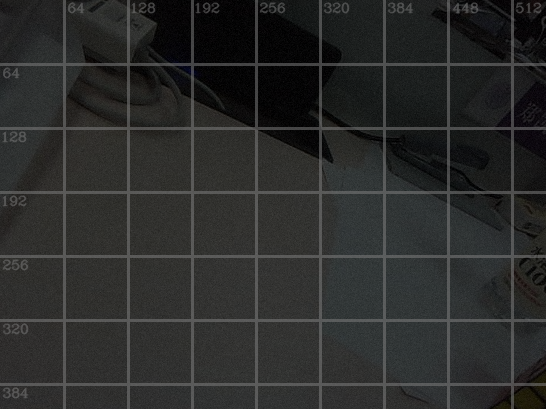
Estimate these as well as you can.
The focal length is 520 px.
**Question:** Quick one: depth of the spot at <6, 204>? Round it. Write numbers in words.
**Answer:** Twelve inches.

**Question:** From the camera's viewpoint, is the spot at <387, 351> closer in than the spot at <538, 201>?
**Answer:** Yes.

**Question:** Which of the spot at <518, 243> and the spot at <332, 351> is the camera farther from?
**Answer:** The spot at <518, 243>.

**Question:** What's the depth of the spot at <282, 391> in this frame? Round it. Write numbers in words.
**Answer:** Twelve inches.

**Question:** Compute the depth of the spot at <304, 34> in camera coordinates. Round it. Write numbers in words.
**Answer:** Twenty-four inches.

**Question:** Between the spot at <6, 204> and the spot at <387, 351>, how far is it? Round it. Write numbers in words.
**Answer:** Eleven inches.

